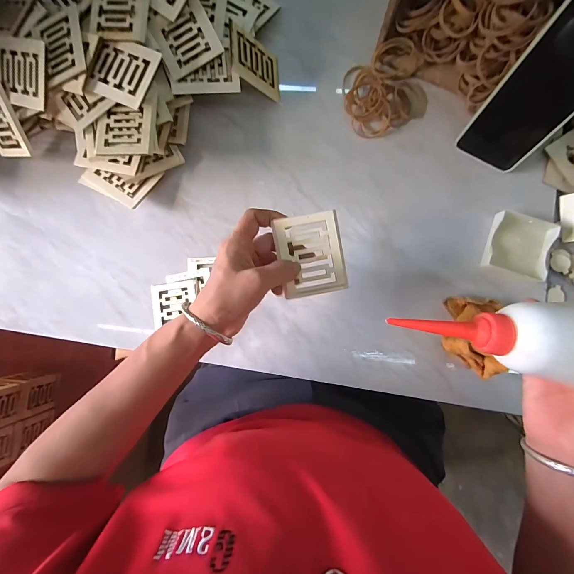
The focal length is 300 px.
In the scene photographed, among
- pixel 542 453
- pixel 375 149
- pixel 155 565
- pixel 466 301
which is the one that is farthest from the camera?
pixel 375 149

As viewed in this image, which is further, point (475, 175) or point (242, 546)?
point (475, 175)

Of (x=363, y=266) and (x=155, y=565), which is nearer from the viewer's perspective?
(x=155, y=565)

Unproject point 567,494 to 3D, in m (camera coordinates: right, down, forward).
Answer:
(0.220, 0.163, 0.232)

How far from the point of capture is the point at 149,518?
204mm

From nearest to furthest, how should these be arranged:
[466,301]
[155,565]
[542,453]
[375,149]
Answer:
[155,565], [542,453], [466,301], [375,149]

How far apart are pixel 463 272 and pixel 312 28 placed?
392mm

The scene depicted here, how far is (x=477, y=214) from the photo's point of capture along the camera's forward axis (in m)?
0.388

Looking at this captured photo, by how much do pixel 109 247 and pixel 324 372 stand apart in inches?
13.25

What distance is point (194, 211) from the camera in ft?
1.328

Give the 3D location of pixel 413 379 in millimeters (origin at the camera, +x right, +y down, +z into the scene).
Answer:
(160, 117, 376)

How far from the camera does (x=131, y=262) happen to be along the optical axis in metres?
0.404

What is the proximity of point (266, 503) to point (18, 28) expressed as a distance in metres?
0.538

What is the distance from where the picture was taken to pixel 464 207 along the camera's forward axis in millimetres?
390

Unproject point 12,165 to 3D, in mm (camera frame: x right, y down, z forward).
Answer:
(-379, -168, 409)

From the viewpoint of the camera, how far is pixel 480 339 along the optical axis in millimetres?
205

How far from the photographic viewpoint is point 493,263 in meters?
0.375

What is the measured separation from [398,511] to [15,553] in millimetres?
259

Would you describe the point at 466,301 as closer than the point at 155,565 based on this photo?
No

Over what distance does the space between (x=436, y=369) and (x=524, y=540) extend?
16.6 centimetres

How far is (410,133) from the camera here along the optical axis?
15.83 inches

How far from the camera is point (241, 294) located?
0.820ft

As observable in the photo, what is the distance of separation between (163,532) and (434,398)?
321 millimetres
